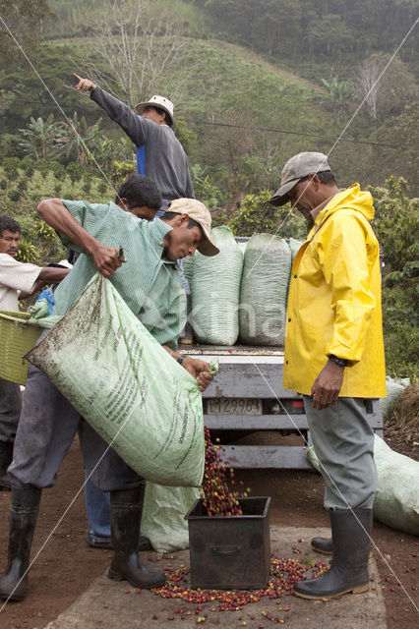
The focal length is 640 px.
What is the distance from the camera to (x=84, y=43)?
54.7 meters

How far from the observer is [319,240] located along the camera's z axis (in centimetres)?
253

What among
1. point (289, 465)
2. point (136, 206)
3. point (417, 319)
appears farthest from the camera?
point (417, 319)

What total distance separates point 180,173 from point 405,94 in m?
48.0

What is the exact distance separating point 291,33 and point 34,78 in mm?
44779

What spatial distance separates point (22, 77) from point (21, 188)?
17.1 metres

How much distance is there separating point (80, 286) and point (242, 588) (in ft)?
4.56

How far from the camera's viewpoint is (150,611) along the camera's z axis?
2443mm

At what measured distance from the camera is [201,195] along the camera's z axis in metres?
26.1

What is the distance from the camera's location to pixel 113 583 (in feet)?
8.79

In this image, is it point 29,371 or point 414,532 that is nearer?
point 29,371

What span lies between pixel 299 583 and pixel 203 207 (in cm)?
159

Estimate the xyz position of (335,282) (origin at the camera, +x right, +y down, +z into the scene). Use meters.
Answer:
(0.47, -0.12, 2.40)

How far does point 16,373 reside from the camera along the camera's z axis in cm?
290

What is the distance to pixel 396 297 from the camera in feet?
25.6

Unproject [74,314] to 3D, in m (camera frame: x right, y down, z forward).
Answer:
(-0.49, 0.00, 2.32)

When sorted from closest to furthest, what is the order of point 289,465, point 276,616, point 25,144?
1. point 276,616
2. point 289,465
3. point 25,144

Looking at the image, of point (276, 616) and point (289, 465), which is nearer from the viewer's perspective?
point (276, 616)

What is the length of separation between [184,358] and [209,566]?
87 cm

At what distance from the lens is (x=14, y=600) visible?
2475 mm

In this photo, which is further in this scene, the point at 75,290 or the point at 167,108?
the point at 167,108

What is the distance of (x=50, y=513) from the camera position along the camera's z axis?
12.4 feet

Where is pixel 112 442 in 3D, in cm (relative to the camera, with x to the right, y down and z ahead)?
(-35, 47, 234)
